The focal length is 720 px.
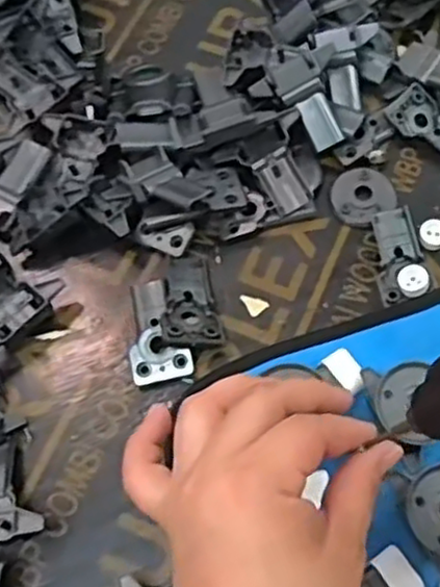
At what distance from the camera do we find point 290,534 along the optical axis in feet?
0.79

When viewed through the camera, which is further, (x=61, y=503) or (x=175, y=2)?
(x=175, y=2)

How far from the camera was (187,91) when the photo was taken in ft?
1.50

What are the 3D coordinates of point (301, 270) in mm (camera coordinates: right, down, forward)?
(48, -14, 421)

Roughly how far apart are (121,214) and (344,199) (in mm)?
133

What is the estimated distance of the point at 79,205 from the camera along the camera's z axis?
1.418 feet

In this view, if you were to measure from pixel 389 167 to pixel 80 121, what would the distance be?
194 millimetres

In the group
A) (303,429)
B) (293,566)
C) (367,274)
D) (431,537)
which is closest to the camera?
(293,566)

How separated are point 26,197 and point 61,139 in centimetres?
4.6

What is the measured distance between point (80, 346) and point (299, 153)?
0.572 feet

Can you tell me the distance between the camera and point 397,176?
1.444 ft

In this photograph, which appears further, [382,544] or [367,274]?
[367,274]

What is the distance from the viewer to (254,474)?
24.7 cm

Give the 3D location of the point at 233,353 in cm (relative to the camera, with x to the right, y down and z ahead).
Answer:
(0.8, 3.4, 40.5)

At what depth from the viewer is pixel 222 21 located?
50.6 centimetres

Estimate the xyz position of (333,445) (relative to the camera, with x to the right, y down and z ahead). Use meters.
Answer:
(0.044, 0.059, 0.273)

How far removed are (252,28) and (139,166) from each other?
0.382ft

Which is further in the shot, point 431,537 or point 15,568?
point 15,568

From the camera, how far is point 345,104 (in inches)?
17.90

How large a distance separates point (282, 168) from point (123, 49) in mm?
155

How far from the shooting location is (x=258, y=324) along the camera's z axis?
411 millimetres

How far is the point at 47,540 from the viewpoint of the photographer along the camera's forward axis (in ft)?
1.24

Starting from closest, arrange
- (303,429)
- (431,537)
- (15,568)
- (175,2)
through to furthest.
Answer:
(303,429) < (431,537) < (15,568) < (175,2)
